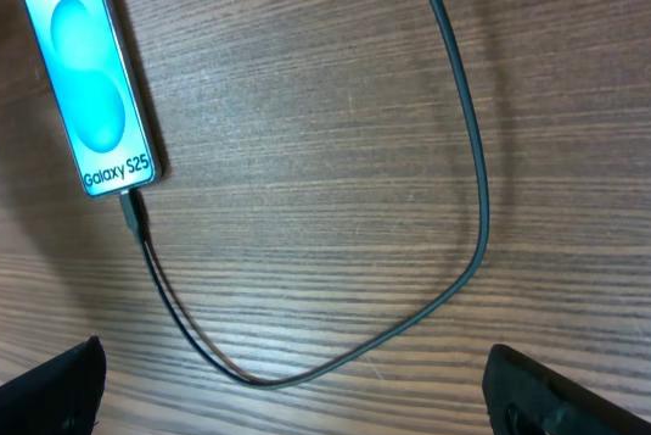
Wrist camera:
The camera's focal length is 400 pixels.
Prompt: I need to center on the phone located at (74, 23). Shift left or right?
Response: Left.

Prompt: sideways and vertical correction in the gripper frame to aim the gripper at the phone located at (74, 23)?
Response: 5.3 in to the left, 3.1 in up.

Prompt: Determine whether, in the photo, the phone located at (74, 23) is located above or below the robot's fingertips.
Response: Above.

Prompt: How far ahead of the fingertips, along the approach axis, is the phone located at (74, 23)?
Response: 7.6 in.

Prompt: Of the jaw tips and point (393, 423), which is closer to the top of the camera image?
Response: The jaw tips.

